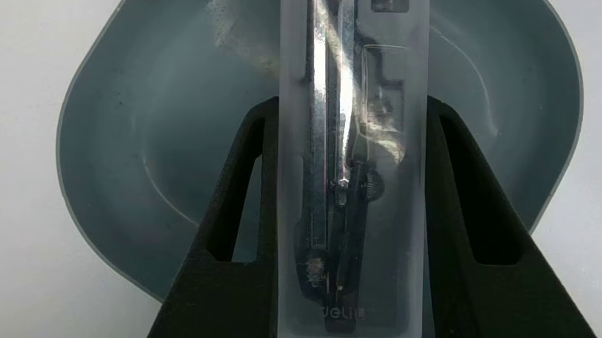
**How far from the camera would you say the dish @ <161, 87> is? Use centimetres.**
Roughly 15.2 centimetres.

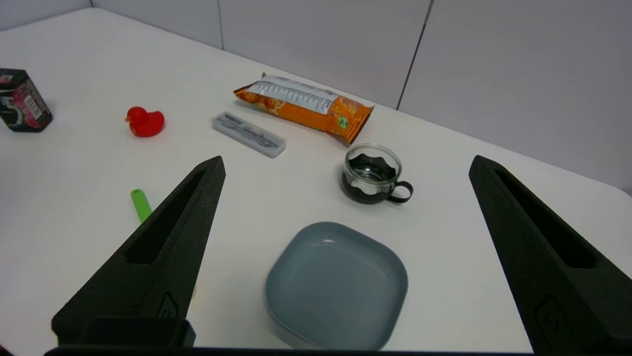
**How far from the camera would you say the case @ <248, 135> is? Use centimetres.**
Roughly 49.1 centimetres.

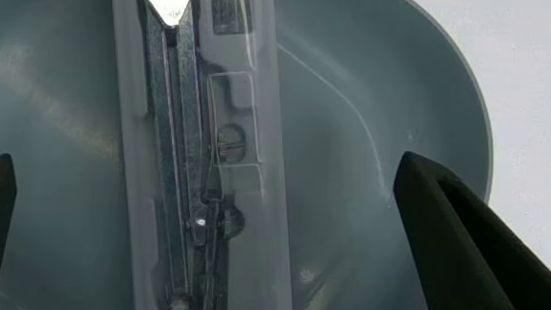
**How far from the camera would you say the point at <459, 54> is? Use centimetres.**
Roughly 16.3 centimetres.

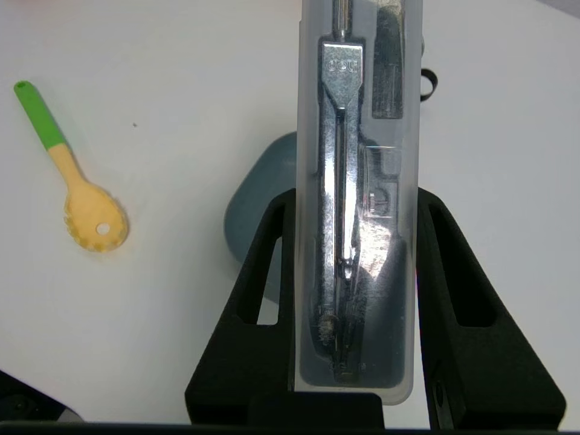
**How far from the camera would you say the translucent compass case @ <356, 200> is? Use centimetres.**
Roughly 10.5 centimetres.

